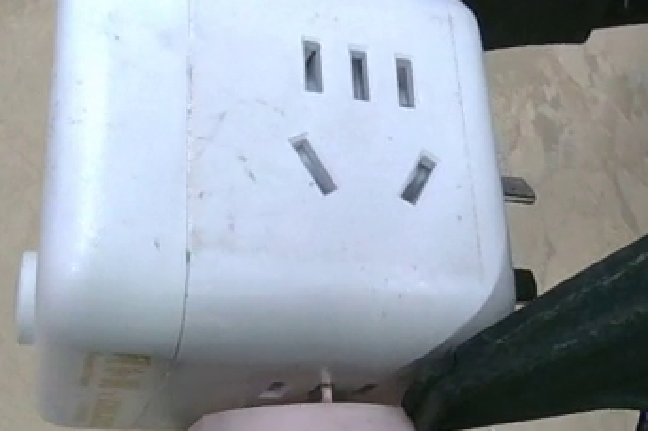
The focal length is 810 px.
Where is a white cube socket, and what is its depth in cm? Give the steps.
Position in the image: (268, 260)
Edge pixels: (47, 168), (506, 230)
Apparent span = √((506 - 47)² + (230 - 168)²) = 463 px
True span ≈ 5.5 cm
Depth = focal length · true span / apparent span = 810 · 5.5 / 463 = 9.6 cm
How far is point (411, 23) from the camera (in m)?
0.11
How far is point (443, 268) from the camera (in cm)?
9.8
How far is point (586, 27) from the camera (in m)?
0.14
